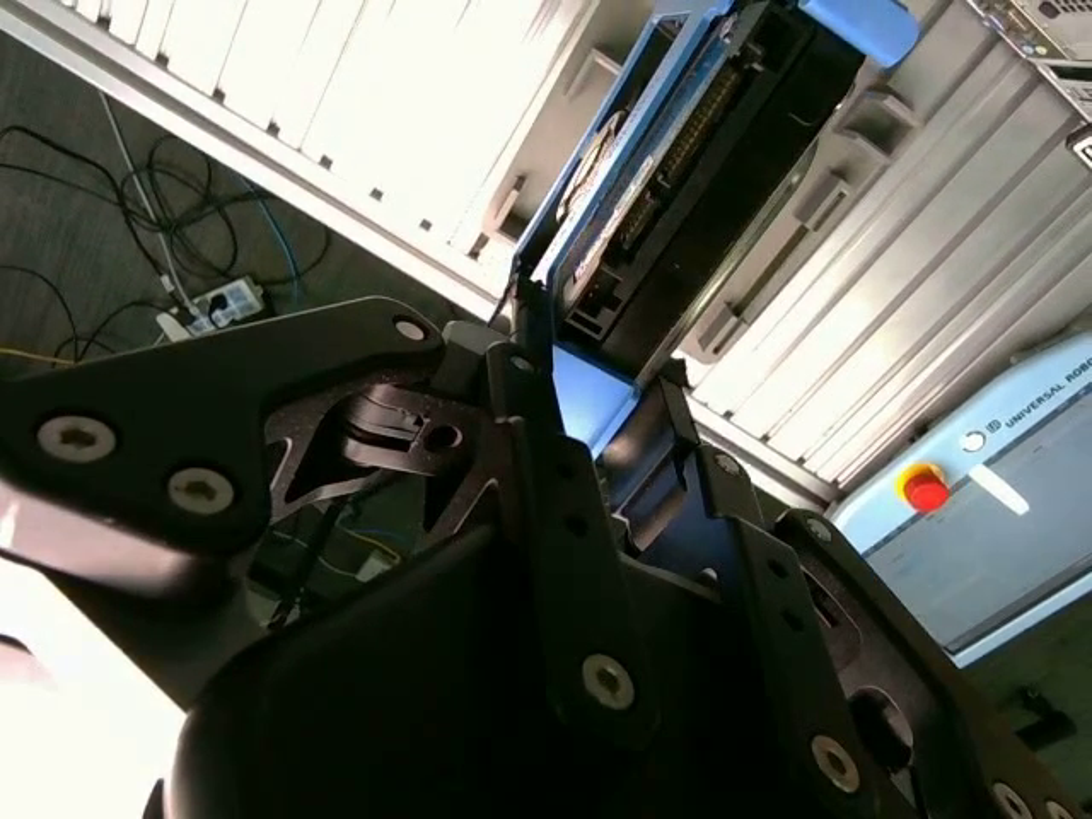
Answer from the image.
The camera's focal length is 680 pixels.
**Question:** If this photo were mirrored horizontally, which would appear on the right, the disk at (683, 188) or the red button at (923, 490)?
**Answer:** the disk

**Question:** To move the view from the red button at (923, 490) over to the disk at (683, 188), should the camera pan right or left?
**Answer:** left

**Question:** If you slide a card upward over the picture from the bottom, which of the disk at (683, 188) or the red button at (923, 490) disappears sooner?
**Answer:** the red button

